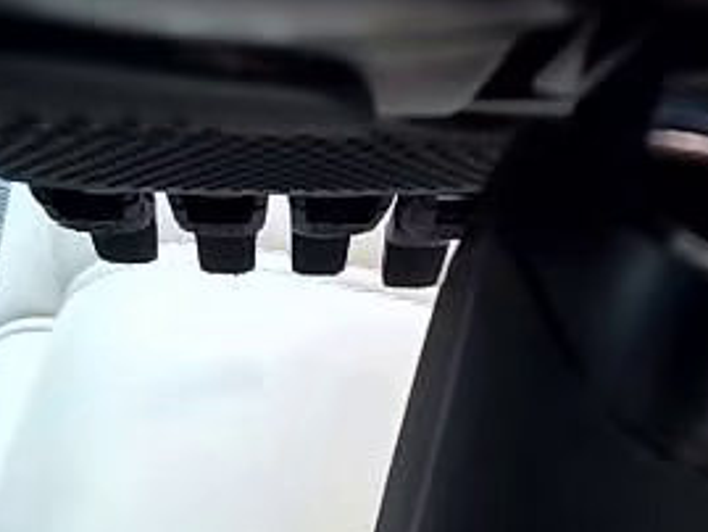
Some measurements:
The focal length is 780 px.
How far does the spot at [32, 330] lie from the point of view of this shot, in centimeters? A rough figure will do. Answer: 38cm
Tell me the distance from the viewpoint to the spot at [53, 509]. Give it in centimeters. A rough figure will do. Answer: 28cm
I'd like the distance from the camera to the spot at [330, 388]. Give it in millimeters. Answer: 272mm
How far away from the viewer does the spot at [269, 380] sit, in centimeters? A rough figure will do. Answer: 27cm
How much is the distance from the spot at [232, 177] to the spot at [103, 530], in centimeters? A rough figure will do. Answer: 21cm
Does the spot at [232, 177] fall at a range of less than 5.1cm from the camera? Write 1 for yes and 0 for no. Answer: 0
